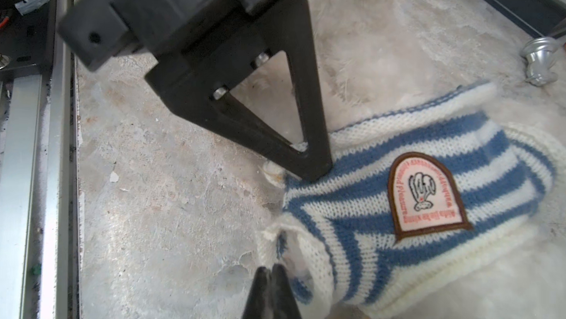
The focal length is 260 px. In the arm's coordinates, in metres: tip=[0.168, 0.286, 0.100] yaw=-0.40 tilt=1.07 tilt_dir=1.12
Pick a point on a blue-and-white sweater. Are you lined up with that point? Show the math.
Blue-and-white sweater: pixel (369, 216)
Where the gripper would land if lowered vertically: (247, 301)
Gap right in the picture ≈ 0.052 m
Gap up in the picture ≈ 0.026 m
Picture right, in the arm's axes = (cos(yaw), sin(yaw)) = (cos(-0.40), sin(-0.40)) = (0.921, -0.389)
Picture up, in the arm's axes = (-sin(yaw), cos(yaw)) = (0.389, 0.921)
Move = gap right × picture right + gap up × picture up = 0.052 × (0.921, -0.389) + 0.026 × (0.389, 0.921) = (0.058, 0.004) m
Goal = tip + move = (0.168, 0.286) + (0.058, 0.004) = (0.226, 0.290) m
Distance to move = √(0.058² + 0.004²) = 0.058 m
Lined up (within 0.02 m)? 0.058 ≥ 0.02, so no
